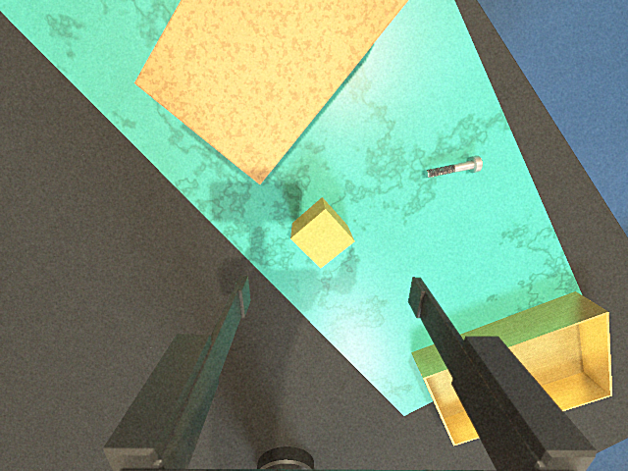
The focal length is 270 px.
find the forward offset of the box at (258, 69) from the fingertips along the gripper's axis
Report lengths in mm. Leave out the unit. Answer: 28
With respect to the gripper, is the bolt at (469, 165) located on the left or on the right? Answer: right
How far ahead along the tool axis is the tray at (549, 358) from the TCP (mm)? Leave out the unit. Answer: 129
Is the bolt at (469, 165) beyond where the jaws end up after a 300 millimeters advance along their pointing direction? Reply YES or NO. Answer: NO
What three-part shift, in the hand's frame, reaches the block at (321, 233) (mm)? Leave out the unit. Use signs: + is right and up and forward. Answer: (-3, 2, 82)
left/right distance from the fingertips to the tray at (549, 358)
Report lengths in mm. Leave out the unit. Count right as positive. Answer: 302
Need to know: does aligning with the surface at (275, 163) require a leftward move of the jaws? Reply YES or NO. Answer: YES
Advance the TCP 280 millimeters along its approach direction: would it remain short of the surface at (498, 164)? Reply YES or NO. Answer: NO
